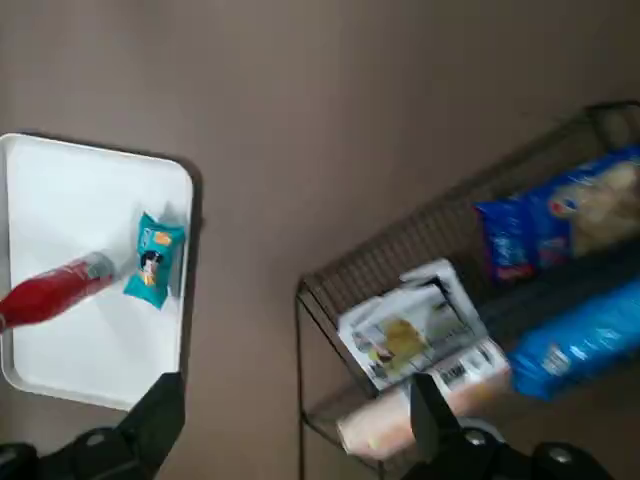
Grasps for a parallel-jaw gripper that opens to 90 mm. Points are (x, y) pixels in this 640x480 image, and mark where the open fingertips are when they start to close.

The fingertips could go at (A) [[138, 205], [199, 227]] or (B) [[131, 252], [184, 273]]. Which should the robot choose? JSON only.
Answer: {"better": "B", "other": "slips"}

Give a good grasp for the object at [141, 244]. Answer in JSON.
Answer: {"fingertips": [[135, 252], [179, 271]]}

